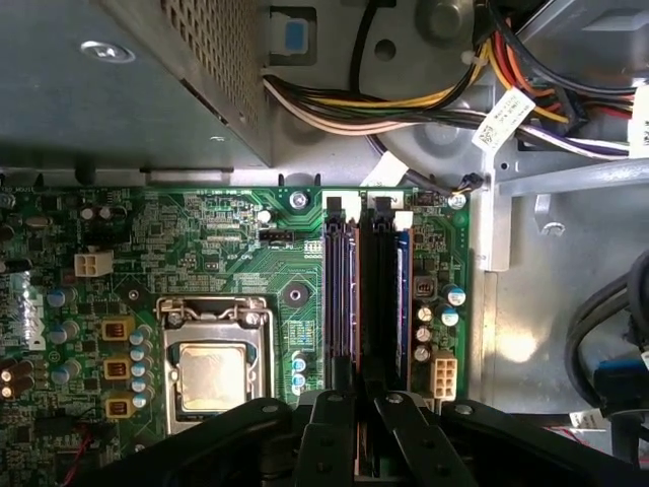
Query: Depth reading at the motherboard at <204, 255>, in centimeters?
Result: 18.3
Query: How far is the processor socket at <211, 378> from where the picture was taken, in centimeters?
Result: 18.4
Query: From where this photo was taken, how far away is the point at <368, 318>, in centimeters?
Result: 15.4
